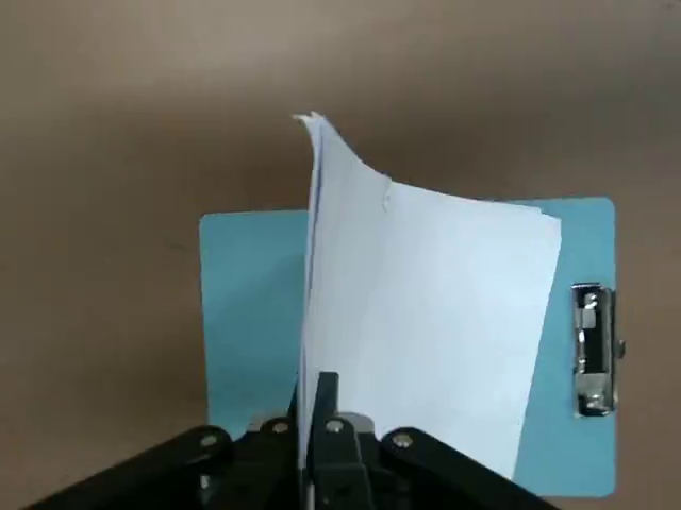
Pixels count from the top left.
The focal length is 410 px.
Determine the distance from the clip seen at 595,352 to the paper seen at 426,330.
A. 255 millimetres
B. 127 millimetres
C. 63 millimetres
B. 127 millimetres
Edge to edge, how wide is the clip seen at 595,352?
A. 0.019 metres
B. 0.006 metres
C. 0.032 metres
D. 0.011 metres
C. 0.032 metres
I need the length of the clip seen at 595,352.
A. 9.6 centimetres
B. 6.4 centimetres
A. 9.6 centimetres
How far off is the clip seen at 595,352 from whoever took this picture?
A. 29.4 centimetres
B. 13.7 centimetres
A. 29.4 centimetres
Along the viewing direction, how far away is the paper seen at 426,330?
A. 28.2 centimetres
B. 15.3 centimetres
A. 28.2 centimetres
